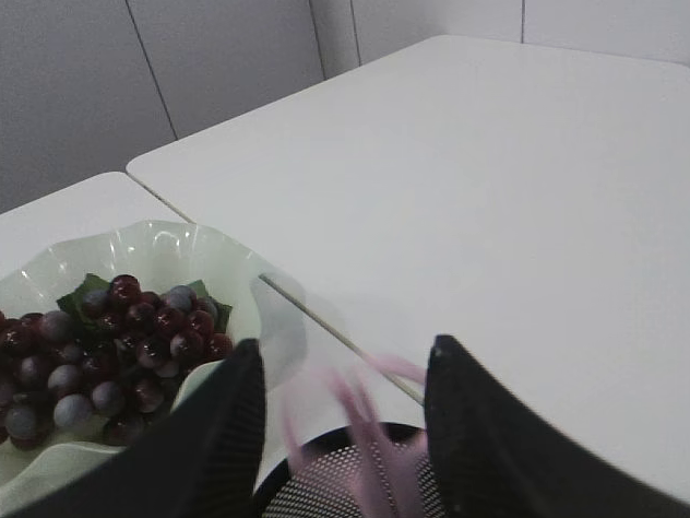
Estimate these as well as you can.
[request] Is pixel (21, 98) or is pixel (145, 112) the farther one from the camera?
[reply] Of pixel (21, 98) and pixel (145, 112), the camera is farther from pixel (145, 112).
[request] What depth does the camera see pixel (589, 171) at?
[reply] Measured from the camera, pixel (589, 171) is 19.4 in away.
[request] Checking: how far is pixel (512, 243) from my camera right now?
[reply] Pixel (512, 243) is at a depth of 16.7 in.
